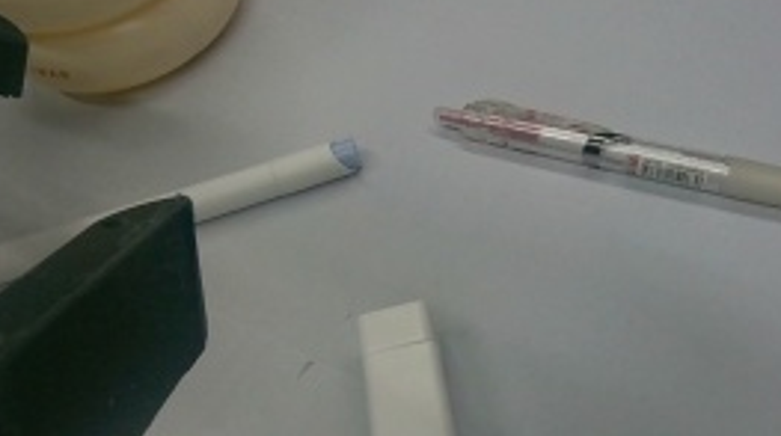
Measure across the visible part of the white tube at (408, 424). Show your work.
Real size ≈ 1.8 cm
Edges: (372, 432), (448, 416)
Apparent size = √((448 − 372)² + (432 − 416)²) = 78 px
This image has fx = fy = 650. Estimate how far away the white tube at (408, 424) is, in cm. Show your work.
Distance from the camera = focal length × real size / apparent size = 650 × 1.8 / 78 = 15.0 cm
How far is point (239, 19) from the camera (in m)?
0.282
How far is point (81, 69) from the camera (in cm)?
24.4
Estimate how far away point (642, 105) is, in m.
0.219
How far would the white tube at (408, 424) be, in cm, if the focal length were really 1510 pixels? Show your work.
Distance from the camera = focal length × real size / apparent size = 1510 × 1.8 / 78 = 34.8 cm
